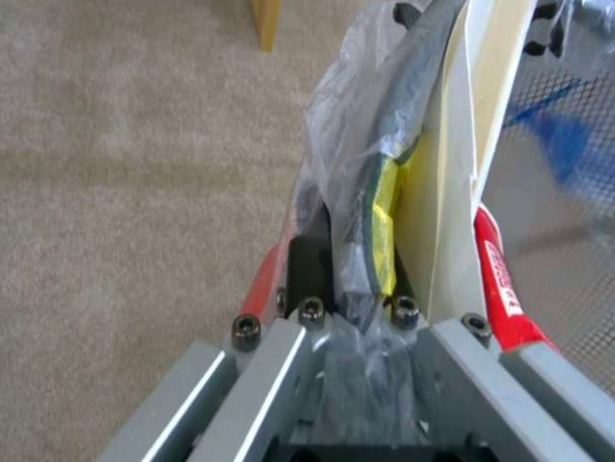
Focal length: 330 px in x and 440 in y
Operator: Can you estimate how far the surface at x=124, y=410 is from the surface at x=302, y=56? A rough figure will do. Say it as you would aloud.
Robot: Sixty-four centimetres.
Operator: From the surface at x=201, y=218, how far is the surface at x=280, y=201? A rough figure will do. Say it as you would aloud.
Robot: Thirteen centimetres.
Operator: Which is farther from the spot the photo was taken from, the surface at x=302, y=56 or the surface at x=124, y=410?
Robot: The surface at x=302, y=56.
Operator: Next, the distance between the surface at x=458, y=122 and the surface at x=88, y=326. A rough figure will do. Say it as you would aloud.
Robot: Forty-three centimetres.
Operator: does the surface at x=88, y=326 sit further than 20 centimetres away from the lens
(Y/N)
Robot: Y.
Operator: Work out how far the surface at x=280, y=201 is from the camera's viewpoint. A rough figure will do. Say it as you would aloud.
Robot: Fifty-six centimetres.
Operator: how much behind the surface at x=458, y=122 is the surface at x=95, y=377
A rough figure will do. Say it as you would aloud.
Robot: Twenty-five centimetres.
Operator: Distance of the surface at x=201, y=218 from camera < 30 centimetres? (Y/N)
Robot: N.
